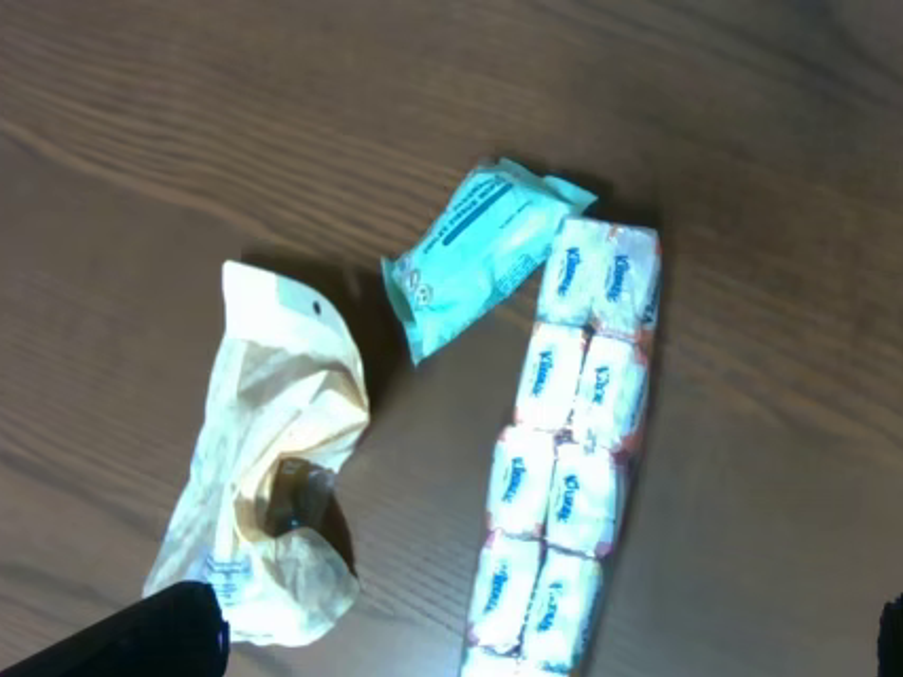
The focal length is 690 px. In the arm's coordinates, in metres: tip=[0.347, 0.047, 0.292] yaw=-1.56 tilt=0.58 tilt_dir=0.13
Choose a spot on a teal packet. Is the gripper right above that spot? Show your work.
Teal packet: at (483, 250)
Where the gripper would land: (582, 511)
Error right in the picture ~ -0.056 m
Error up in the picture ~ 0.137 m
Picture right, in the arm's axes = (cos(yaw), sin(yaw)) = (cos(-1.56), sin(-1.56)) = (0.011, -1.000)
Picture up, in the arm's axes = (-sin(yaw), cos(yaw)) = (1.000, 0.011)
Move = error right * picture right + error up * picture up = -0.056 * (0.011, -1.000) + 0.137 * (1.000, 0.011) = (0.136, 0.058) m
Target = tip + move = (0.347, 0.047) + (0.136, 0.058) = (0.483, 0.105) m
Distance to move = sqrt(0.136**2 + 0.058**2) = 0.148 m
Lined up (within 0.02 m)? 0.148 >= 0.02, so no
